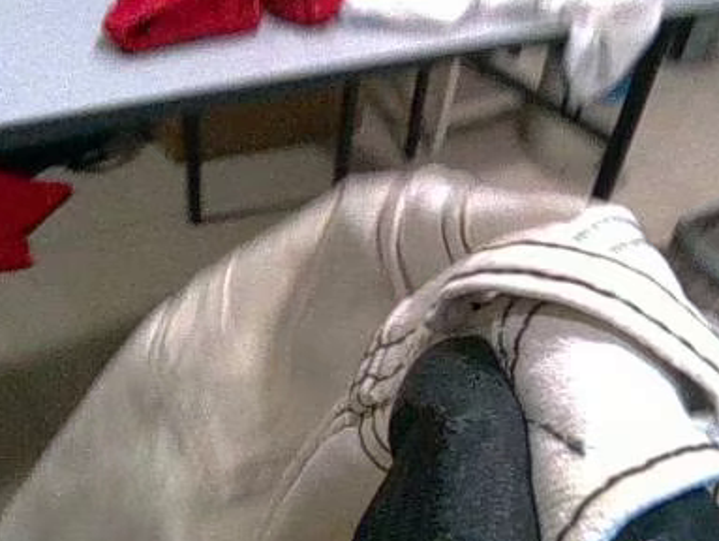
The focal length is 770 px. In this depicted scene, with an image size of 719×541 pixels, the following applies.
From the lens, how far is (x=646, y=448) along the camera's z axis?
6.0 cm

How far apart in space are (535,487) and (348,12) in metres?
0.60

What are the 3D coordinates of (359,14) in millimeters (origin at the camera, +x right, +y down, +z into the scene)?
(1, -201, 616)

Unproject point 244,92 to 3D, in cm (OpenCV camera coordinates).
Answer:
(-7.5, -11.8, 53.3)

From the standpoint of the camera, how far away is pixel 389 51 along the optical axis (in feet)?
1.98

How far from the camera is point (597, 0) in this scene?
29.25 inches

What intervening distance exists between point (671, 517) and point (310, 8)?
58.1cm

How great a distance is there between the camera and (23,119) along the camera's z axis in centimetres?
45.5

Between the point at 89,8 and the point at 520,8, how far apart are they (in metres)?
0.36

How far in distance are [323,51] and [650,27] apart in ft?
1.20

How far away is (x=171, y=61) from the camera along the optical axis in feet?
1.73

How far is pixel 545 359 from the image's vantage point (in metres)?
0.07

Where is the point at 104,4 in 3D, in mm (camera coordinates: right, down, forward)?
(-180, -189, 582)

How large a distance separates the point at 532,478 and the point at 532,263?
0.03 meters

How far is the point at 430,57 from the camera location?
63.3cm

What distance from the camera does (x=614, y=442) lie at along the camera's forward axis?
0.06 m

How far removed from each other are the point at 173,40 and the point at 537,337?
50.8 centimetres

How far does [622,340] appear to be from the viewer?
7.3 cm
